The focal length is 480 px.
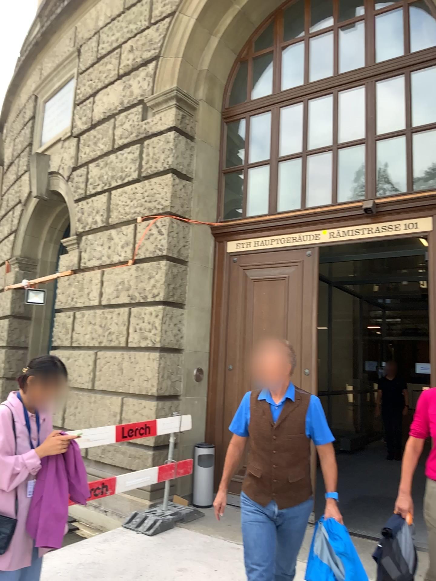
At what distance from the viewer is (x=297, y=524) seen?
8.79 feet

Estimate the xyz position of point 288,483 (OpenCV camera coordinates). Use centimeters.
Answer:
(38, 106, 264)

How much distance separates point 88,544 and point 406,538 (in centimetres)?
265

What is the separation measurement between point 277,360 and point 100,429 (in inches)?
84.9

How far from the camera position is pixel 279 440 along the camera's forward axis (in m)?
2.64

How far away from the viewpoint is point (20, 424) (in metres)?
2.26

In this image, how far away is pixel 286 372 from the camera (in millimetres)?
2719

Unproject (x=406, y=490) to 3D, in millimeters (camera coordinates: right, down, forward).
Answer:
(1072, 1152, 2764)

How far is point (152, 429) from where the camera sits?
4508mm

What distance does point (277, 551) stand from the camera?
2592 millimetres

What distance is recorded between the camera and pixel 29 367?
233cm

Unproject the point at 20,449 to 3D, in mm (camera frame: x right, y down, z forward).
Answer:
(-917, 742, 2234)

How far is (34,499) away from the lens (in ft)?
7.15

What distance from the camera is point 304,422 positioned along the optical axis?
8.79 feet

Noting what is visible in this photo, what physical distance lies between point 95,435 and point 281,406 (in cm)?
203

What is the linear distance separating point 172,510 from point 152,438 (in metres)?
0.89
